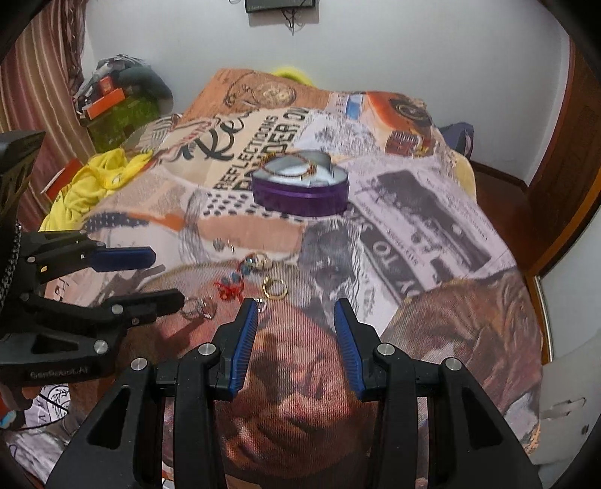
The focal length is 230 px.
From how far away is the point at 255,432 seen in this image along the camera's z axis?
10.3 cm

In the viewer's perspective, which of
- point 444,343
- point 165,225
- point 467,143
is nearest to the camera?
point 444,343

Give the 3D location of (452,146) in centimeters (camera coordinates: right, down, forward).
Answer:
(94.5, -60.3, 103.1)

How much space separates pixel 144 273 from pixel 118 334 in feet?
0.31

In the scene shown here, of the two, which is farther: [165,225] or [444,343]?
[165,225]

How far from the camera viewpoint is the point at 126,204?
219 mm

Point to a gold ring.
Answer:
[274, 288]

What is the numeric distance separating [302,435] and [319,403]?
23 millimetres

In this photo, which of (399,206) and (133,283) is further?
(399,206)

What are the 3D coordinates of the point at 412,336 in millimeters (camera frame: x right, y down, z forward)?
(83, 60, 136)

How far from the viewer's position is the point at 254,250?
0.20 meters

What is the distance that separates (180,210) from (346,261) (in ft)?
0.59

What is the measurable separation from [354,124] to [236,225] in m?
0.32

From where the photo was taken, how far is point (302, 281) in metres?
0.18

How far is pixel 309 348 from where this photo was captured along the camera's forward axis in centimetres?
14.3

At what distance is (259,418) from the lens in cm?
10.8

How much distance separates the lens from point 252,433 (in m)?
0.10

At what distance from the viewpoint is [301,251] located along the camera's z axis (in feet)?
0.65
